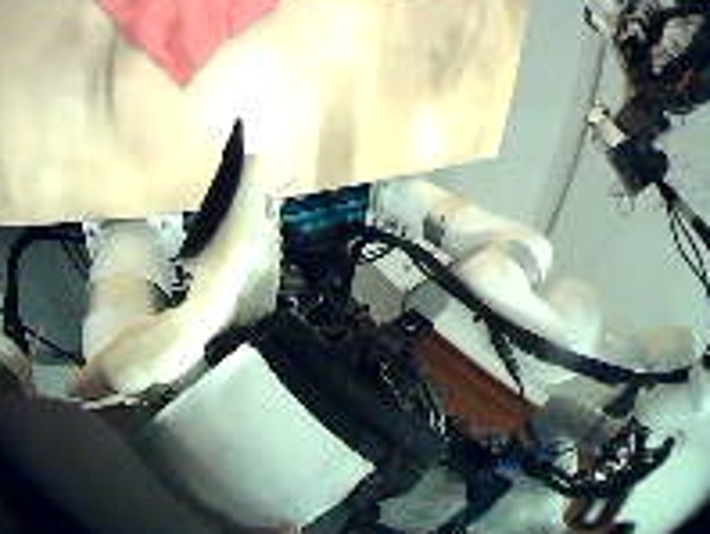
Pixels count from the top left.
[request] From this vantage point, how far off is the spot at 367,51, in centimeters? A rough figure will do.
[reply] It's about 27 cm away.
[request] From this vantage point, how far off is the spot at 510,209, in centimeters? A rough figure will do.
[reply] It's about 114 cm away.
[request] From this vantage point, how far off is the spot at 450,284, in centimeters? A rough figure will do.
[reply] It's about 35 cm away.
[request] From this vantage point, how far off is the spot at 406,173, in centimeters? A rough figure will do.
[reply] It's about 47 cm away.
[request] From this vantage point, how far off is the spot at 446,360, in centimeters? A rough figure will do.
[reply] It's about 155 cm away.
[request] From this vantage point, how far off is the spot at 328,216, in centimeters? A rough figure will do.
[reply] It's about 49 cm away.
